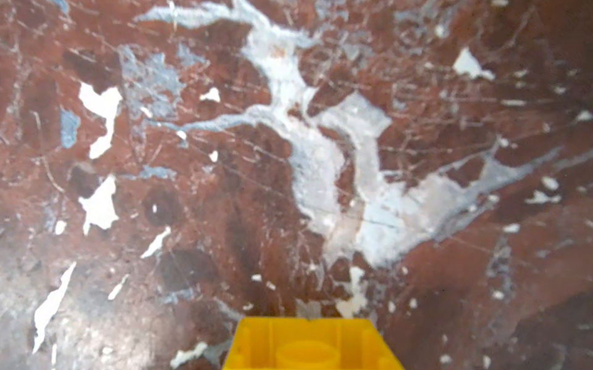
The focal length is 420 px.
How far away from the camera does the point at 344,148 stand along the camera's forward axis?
103 millimetres

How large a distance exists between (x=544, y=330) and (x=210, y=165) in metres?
0.088

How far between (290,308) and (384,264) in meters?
0.025

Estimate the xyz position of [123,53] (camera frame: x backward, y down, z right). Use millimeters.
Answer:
(-101, -30, -43)

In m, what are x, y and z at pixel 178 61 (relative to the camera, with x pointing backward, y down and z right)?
(-0.101, -0.028, -0.030)

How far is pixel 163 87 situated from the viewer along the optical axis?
3.99 inches

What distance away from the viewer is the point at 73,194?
10.0 cm

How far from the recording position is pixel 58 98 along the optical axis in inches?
3.93

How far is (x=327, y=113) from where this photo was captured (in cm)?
10.3

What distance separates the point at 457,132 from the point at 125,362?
9.7 centimetres

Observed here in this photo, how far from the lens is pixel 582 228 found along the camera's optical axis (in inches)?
4.16

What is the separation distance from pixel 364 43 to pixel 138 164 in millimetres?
61

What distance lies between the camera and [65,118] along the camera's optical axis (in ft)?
0.328

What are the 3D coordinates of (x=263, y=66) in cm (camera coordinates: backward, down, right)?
(-10.2, -2.7, -0.9)

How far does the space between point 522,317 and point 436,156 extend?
41 mm

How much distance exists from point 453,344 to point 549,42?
0.070 metres

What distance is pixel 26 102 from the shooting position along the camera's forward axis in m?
0.099

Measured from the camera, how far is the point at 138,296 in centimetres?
10.0
